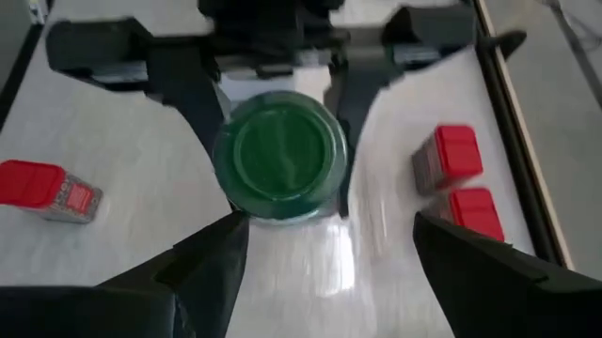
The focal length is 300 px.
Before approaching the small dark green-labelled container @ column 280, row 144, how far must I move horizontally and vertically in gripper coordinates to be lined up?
You'd move 1.9 centimeters to the left and 2.8 centimeters up.

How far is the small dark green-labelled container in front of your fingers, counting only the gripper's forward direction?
Looks like 0.5 centimeters.

